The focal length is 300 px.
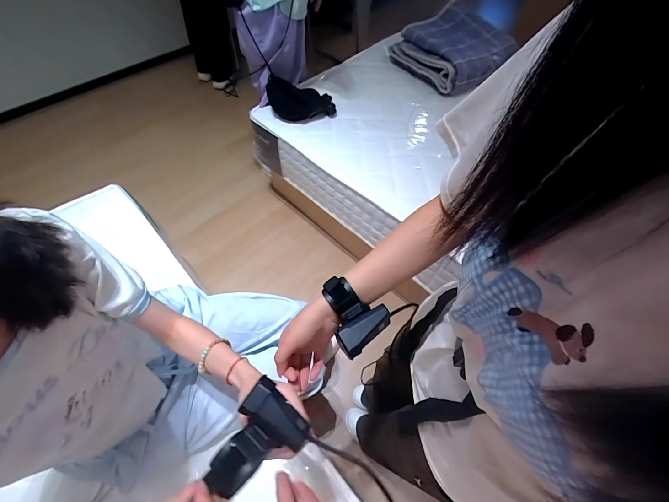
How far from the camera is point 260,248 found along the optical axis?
1.45 m

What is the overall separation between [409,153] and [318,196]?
390mm

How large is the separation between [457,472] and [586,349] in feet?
1.15

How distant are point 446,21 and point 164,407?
1.76 m

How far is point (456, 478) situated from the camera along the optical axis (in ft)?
1.42

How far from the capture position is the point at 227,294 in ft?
2.68

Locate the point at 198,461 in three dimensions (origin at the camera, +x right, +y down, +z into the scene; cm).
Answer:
(-29.4, 45.4, 65.7)

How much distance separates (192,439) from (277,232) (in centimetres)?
98.9

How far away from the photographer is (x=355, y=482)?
104.3 cm

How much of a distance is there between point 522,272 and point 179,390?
2.155 feet

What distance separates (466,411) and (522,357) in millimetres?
176

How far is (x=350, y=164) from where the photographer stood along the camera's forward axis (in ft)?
3.65

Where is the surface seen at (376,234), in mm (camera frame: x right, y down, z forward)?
(155, -62, 1122)

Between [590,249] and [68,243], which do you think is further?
[68,243]

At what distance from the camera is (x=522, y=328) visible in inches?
8.82

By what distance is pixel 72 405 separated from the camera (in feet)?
1.34

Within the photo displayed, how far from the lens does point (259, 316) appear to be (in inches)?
30.17

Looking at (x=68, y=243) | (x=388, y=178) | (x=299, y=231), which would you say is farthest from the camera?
(x=299, y=231)

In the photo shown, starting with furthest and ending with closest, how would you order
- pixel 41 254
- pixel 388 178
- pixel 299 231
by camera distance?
pixel 299 231 > pixel 388 178 > pixel 41 254

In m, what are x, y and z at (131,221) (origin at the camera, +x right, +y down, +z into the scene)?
(-0.729, -0.106, 1.088)

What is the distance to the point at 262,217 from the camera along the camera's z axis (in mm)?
1530

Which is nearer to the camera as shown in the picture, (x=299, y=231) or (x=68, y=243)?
(x=68, y=243)

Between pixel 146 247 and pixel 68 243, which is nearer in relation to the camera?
pixel 68 243
